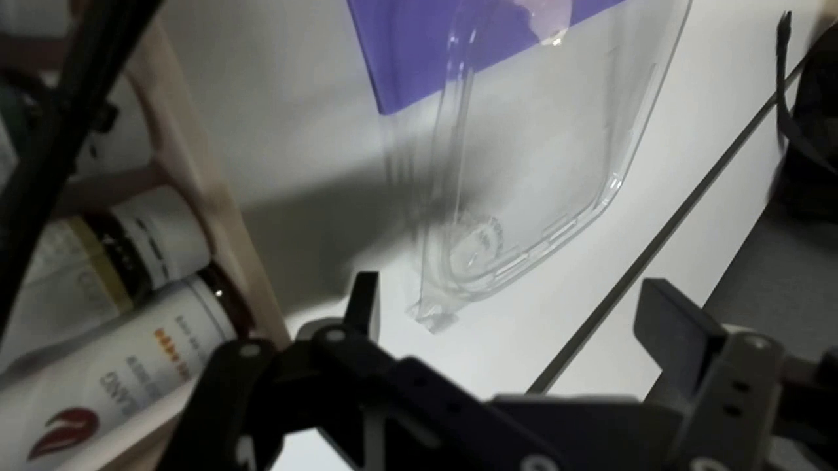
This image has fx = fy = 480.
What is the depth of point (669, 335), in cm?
14.0
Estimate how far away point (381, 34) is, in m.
0.158
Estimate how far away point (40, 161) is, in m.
0.085
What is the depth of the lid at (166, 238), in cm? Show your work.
Actual size ≈ 2.1 cm
Opposite edges: (142, 193), (187, 275)
Size in pixels = √((187 − 142)² + (275 − 193)²) = 94 px
Distance from the camera = focal length × actual size / size in pixels = 480 × 2.1 / 94 = 10.7 cm
